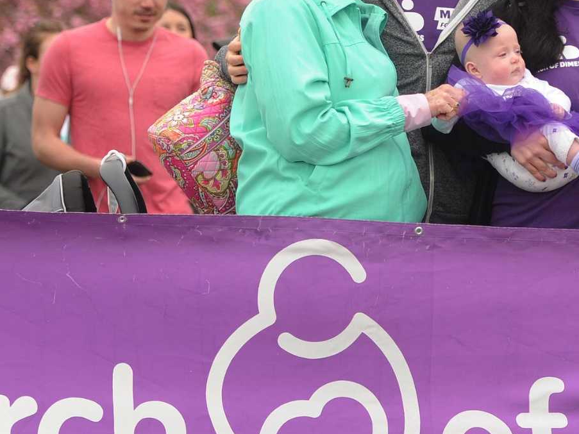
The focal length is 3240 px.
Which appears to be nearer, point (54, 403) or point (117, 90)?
point (54, 403)

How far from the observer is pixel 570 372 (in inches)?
323

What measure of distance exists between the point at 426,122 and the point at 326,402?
85cm

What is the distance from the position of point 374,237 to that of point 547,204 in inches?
34.9

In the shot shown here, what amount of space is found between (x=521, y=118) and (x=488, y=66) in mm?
292

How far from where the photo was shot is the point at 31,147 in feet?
52.1

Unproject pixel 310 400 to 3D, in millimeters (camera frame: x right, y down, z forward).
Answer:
(52, 463, 8154)

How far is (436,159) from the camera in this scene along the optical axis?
9217mm

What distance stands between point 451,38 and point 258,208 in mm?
941

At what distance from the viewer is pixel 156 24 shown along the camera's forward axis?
13643 millimetres

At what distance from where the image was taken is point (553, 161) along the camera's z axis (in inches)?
340

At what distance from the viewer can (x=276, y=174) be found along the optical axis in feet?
28.4

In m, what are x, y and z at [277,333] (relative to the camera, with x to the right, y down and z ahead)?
(-0.03, 0.29, 8.20)

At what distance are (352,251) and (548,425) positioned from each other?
667 mm

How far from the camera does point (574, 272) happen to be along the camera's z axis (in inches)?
326

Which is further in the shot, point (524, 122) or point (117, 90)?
point (117, 90)

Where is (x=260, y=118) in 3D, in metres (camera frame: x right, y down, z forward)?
(-0.08, -0.27, 8.75)

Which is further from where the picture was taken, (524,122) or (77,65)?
(77,65)

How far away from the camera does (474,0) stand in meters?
9.36

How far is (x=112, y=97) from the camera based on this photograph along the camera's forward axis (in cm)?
1322

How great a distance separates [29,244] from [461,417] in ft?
3.88
